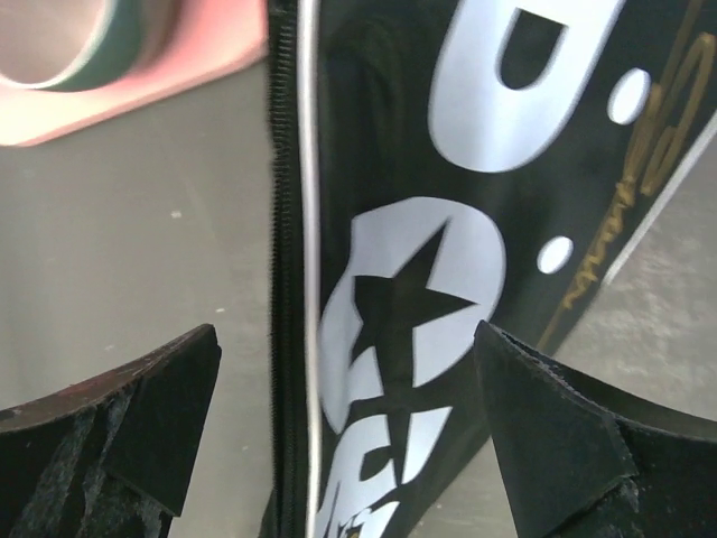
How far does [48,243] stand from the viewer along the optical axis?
431mm

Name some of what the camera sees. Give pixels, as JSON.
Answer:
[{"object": "lettered panel", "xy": [448, 281]}]

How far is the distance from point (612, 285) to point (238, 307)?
27.4 cm

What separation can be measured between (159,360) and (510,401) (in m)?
0.091

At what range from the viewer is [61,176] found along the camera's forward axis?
16.17 inches

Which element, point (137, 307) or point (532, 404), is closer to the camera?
point (532, 404)

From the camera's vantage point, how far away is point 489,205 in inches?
6.80

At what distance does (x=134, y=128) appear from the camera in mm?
371

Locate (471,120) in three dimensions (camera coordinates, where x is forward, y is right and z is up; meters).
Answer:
(0.151, 0.039, 0.053)

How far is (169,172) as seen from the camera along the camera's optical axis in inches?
14.41

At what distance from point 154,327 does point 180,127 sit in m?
0.180

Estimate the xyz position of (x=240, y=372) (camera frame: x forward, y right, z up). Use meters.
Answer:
(0.374, -0.101, -0.085)

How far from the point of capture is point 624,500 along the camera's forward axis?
69 mm

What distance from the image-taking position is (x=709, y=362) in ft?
0.834

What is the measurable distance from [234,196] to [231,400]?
0.578ft

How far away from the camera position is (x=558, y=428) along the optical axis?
0.091m

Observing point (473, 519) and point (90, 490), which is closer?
point (90, 490)
